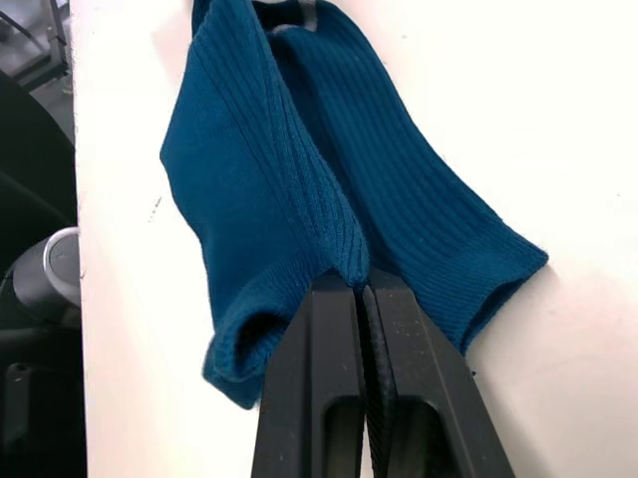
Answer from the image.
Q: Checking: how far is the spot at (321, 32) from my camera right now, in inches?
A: about 6.8 inches
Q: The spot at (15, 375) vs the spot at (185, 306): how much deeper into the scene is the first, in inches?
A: about 3.0 inches
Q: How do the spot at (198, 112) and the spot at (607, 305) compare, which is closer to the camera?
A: the spot at (607, 305)
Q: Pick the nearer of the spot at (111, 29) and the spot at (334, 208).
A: the spot at (334, 208)
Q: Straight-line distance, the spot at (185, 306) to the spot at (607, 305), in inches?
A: about 5.7 inches
